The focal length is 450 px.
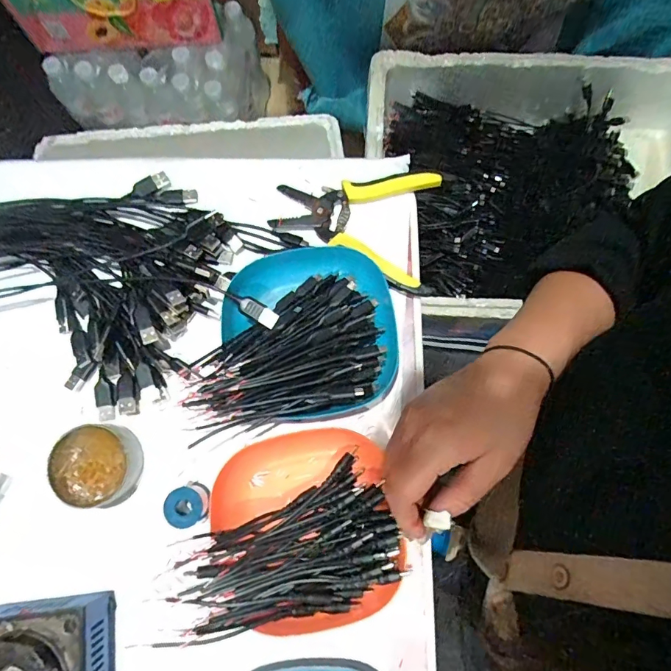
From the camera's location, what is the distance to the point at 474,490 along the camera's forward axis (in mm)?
280

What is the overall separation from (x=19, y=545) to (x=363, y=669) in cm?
28.7

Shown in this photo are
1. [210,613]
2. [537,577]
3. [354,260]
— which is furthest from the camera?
[354,260]

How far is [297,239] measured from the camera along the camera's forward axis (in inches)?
16.25

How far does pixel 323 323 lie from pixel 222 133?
52.9 centimetres

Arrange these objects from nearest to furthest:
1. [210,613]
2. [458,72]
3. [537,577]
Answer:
[537,577]
[210,613]
[458,72]

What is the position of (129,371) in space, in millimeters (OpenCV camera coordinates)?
(-174, 30, 385)

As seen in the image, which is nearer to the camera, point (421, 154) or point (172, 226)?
point (172, 226)

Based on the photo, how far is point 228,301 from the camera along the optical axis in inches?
14.67

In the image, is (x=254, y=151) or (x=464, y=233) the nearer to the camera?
(x=464, y=233)

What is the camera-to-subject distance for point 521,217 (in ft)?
2.213

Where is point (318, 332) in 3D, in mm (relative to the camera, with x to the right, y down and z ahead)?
(-13, -2, 365)

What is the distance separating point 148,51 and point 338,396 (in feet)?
2.458

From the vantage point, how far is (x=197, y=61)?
2.566ft

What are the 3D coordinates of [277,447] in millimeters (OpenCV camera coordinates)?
(-46, 88, 358)

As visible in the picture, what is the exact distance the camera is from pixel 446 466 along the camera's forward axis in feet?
0.879

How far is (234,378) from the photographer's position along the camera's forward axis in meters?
0.349

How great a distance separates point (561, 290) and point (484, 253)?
337 mm

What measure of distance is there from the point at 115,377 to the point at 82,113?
0.692 metres

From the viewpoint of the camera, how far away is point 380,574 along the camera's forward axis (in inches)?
12.62

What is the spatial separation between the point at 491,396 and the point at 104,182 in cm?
39.3

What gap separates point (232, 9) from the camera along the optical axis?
0.781 meters

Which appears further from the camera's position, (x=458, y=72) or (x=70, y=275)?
(x=458, y=72)
